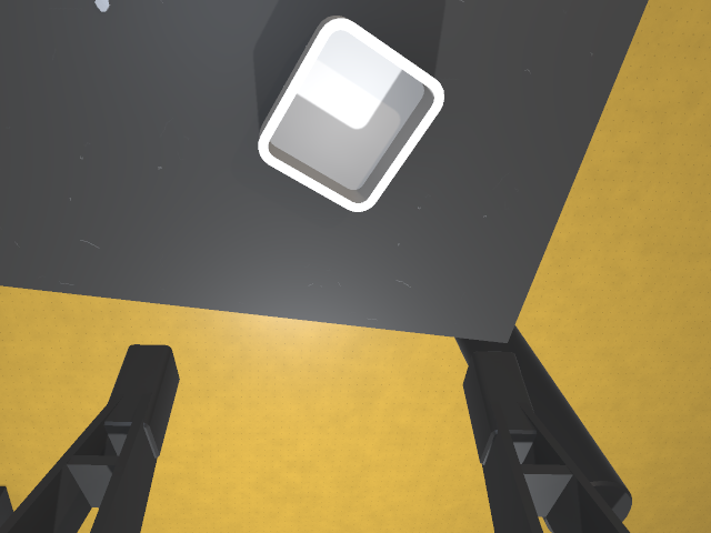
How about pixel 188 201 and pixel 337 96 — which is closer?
pixel 337 96

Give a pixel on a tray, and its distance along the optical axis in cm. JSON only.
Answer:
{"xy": [349, 114], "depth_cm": 36.1}

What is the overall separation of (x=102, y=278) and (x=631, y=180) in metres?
1.335

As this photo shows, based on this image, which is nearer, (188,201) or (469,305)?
(188,201)

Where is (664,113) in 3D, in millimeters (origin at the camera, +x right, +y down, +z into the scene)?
(724, -359, 1307)

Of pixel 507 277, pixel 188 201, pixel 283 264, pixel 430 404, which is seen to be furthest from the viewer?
pixel 430 404

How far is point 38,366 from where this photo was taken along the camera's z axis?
1.420 meters

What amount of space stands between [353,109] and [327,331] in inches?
45.65

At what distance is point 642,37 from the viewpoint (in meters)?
1.217

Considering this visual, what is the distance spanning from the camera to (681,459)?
1.904m

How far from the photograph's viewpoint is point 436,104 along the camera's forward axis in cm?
33.9

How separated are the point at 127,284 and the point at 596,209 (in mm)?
1283

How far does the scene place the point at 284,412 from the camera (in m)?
1.600

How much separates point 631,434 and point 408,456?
29.10 inches

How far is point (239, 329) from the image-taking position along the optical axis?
4.731 feet

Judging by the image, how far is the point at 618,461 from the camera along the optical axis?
1.873m

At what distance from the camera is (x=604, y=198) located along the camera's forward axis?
1393 millimetres

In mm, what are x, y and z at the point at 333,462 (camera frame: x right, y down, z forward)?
(-72, 631, 1722)
